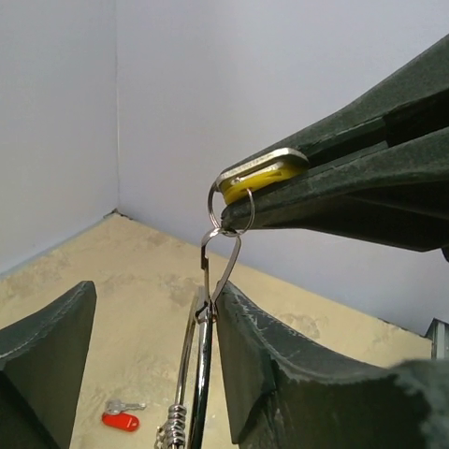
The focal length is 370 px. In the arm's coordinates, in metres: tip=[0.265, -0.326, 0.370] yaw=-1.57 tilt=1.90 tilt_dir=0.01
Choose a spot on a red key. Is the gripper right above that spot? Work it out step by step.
Red key: pixel (123, 421)
Where the gripper would land: below the picture
Error right in the picture ≈ -0.039 m
Error up in the picture ≈ 0.168 m
Picture right, in the arm's axes = (cos(yaw), sin(yaw)) = (cos(-1.57), sin(-1.57)) = (0.001, -1.000)
Picture up, in the arm's axes = (-sin(yaw), cos(yaw)) = (1.000, 0.001)
Move = error right × picture right + error up × picture up = -0.039 × (0.001, -1.000) + 0.168 × (1.000, 0.001) = (0.168, 0.039) m
Target = tip + move = (0.265, -0.326) + (0.168, 0.039) = (0.433, -0.287) m
Distance to move = √(0.168² + 0.039²) = 0.172 m
Lined up (within 0.02 m)? 0.172 ≥ 0.02, so no
